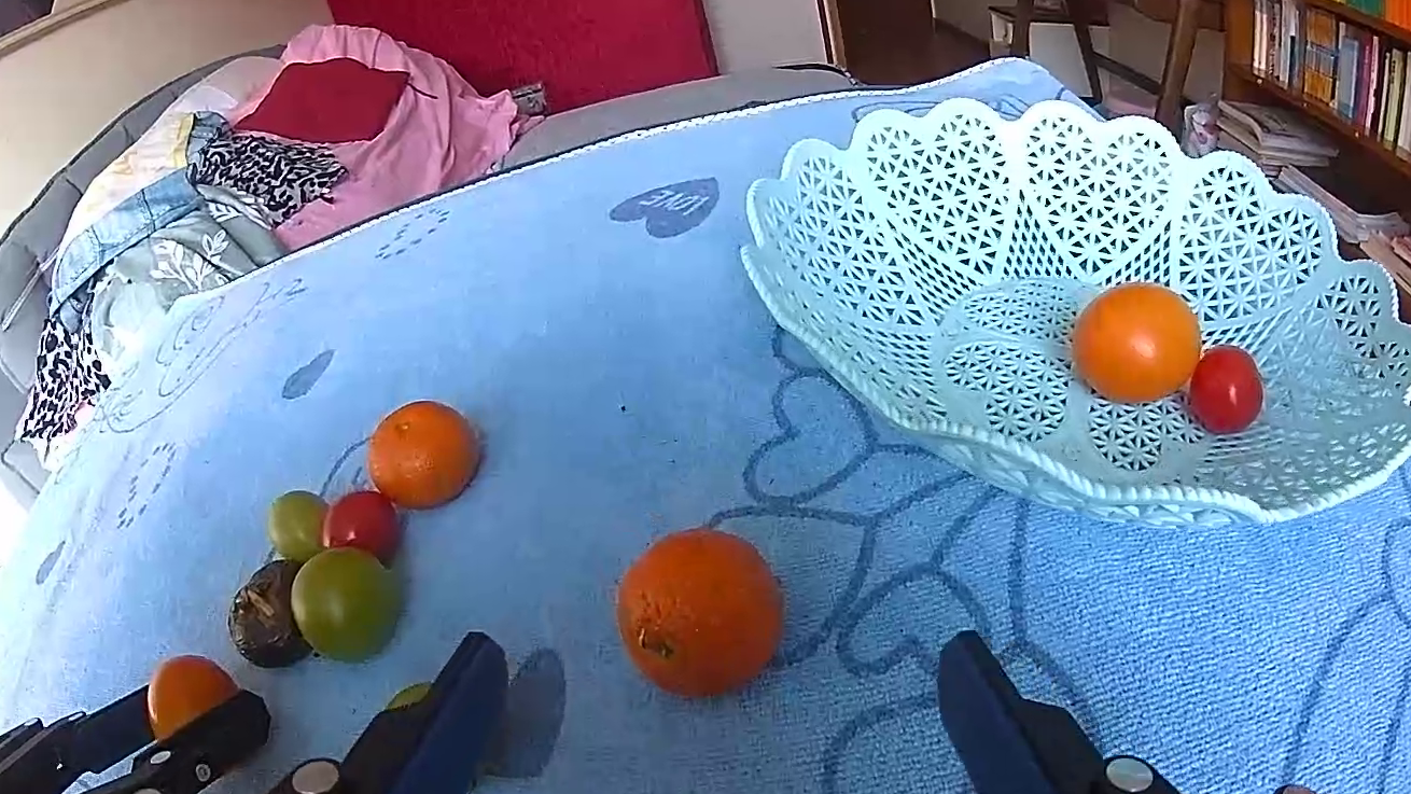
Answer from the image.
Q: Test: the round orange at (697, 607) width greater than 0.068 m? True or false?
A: False.
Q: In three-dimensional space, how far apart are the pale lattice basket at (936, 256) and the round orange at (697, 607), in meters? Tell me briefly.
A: approx 0.168 m
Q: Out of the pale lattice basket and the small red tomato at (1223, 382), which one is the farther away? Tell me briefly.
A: I'd go with the pale lattice basket.
